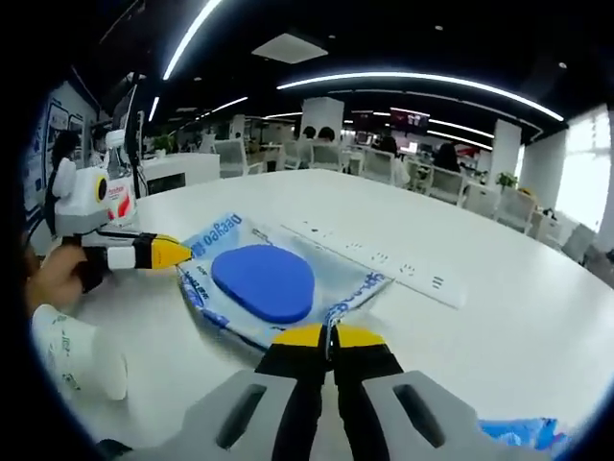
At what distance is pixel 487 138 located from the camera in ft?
11.55

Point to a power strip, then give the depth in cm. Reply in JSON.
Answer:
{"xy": [374, 257], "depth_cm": 27.3}

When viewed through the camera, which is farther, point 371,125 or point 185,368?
point 371,125

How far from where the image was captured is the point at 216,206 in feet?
1.29

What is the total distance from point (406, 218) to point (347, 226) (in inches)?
6.54

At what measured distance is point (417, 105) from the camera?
165.93 inches

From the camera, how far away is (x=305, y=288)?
0.17 meters

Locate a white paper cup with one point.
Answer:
[72,351]

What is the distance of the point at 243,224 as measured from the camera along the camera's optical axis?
23.7 cm

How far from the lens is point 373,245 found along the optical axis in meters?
0.31

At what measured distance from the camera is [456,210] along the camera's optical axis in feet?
1.97

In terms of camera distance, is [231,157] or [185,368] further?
[231,157]

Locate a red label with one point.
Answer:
(118, 190)

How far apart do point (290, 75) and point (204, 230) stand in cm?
530.1

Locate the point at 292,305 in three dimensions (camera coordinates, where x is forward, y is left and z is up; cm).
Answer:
(15.1, 2.6, -5.5)

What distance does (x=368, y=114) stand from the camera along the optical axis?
3275 millimetres

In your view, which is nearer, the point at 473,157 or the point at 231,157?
the point at 231,157

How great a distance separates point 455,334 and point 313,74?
204.14 inches

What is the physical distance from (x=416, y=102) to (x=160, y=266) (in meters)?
5.92

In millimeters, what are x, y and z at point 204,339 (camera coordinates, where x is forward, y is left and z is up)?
(128, 98, -85)
